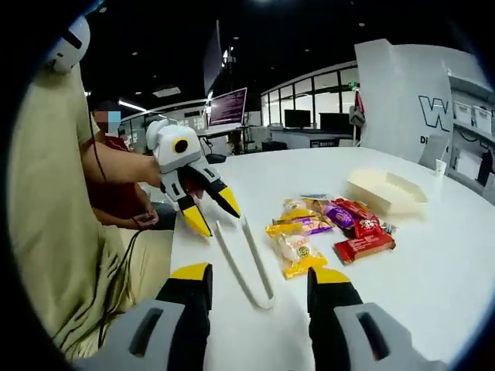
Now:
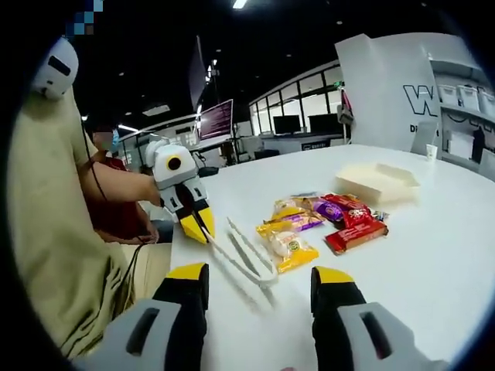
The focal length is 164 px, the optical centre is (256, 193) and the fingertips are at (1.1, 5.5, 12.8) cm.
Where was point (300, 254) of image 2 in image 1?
[309, 261]
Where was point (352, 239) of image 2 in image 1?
[361, 251]
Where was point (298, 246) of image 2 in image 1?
[307, 252]
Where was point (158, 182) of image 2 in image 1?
[161, 165]
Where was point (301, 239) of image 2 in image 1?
[310, 244]
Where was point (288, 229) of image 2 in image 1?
[298, 233]
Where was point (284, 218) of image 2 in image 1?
[294, 220]
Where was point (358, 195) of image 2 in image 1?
[368, 204]
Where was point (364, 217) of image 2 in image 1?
[374, 229]
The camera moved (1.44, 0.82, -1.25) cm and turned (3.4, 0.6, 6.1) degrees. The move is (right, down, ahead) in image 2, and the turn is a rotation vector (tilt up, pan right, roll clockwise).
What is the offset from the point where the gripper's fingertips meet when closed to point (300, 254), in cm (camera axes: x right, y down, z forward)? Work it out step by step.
Match in image 1: (309, 261)
Lens distortion: too large to triangulate
Depth by eye ≈ 16.8 cm
Right of the camera ≈ 4.8 cm
Down from the camera ≈ 6.8 cm
From the fingertips = (right, down, depth) - fingertips = (4.8, 6.8, 16.8) - (1.1, 5.5, 12.8) = (3.7, 1.3, 4.0) cm
Is that point where the fingertips would close? no
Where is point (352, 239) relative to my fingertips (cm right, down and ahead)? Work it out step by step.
Match in image 1: (361, 251)
Lens distortion: too large to triangulate
Depth by eye ≈ 16.2 cm
Right of the camera ≈ 11.2 cm
Down from the camera ≈ 5.4 cm
From the fingertips = (right, down, depth) - fingertips = (11.2, 5.4, 16.2) - (1.1, 5.5, 12.8) = (10.1, -0.1, 3.4) cm
Is that point where the fingertips would close? no
